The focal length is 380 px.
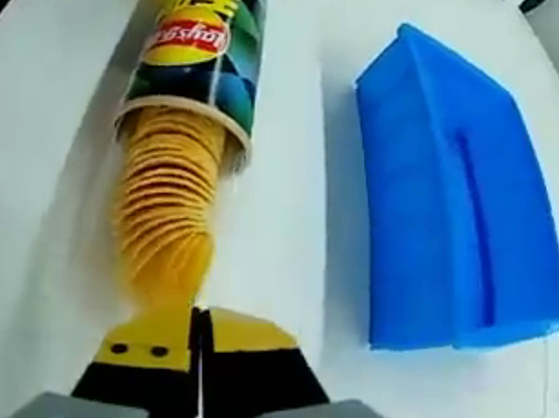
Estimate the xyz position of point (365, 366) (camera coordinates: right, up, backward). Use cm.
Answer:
(5.6, -9.9, -22.3)

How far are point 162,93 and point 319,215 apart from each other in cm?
13.3

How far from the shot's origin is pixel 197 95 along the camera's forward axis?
150 millimetres

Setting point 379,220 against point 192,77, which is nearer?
point 192,77

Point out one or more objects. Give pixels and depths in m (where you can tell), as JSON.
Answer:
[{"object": "blue rectangular plastic box", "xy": [457, 202]}, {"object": "tabletop", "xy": [6, 193], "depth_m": 0.154}]

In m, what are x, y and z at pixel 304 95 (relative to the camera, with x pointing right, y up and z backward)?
(0.020, 0.084, -0.280)

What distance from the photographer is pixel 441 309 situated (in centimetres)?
18.4

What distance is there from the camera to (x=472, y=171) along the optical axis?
355 mm

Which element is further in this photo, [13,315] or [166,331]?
[13,315]

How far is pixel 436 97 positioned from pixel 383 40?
0.103 metres

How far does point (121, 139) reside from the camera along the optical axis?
0.544 feet

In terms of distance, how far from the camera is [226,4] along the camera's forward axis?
18.0 centimetres

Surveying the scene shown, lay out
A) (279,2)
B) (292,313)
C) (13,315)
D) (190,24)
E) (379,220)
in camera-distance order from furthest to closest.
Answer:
(279,2), (379,220), (292,313), (190,24), (13,315)

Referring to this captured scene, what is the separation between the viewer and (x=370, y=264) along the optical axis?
252mm

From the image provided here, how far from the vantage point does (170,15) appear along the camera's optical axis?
17.4 centimetres

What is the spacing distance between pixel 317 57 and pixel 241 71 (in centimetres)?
16.0

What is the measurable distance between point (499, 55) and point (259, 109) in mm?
598

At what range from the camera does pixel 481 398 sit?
0.266 metres
